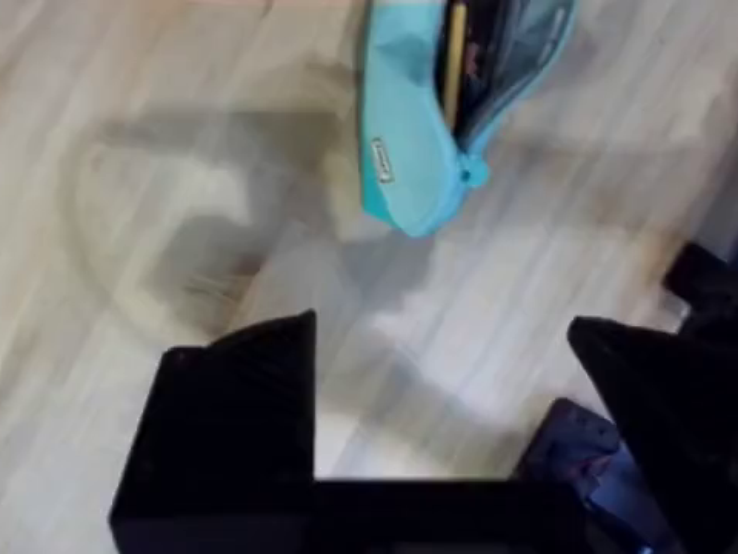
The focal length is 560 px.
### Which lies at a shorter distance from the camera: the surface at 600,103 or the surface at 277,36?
The surface at 277,36

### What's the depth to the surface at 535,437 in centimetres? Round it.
51 centimeters

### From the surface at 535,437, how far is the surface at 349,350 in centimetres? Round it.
19 centimeters

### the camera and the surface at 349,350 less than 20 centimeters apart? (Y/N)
N

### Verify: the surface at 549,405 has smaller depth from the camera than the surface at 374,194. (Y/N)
N

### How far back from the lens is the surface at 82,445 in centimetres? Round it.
42 centimeters

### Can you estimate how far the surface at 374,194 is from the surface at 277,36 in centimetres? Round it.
14 centimeters

